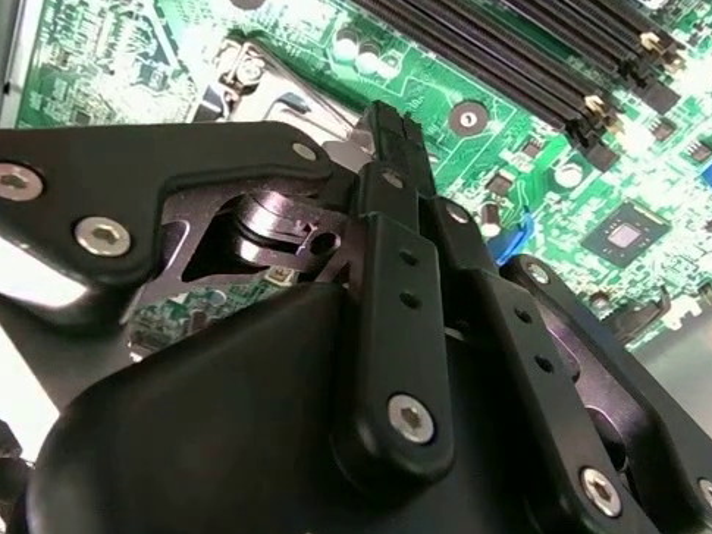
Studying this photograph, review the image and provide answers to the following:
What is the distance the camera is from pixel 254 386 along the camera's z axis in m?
0.072

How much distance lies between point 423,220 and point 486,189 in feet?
0.223

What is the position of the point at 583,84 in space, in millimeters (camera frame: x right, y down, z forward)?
(64, -52, 165)

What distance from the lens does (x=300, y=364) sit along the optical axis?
0.078 m

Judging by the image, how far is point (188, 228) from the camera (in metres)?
0.101

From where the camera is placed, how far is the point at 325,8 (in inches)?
6.28

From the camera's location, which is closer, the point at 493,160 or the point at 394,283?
the point at 394,283

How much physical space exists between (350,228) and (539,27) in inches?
3.49

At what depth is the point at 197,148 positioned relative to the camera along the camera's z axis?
101mm

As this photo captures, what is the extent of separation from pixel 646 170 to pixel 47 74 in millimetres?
191

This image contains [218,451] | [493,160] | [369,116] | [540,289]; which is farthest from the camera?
[493,160]

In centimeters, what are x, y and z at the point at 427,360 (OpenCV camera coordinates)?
(1.0, 1.3, 8.1)

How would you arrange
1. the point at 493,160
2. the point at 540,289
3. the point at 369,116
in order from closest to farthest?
the point at 540,289
the point at 369,116
the point at 493,160

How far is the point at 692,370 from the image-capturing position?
23.9cm

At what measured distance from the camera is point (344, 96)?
0.176 metres

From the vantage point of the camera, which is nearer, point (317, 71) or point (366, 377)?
point (366, 377)

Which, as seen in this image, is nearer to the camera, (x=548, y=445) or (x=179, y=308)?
(x=548, y=445)

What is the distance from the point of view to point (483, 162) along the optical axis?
0.618 feet

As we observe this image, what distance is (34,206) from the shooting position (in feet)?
0.236

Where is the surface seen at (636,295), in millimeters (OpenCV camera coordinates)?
(105, 11, 221)

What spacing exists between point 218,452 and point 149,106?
0.147m

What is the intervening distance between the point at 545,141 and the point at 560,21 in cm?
3.9

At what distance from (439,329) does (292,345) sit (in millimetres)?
23
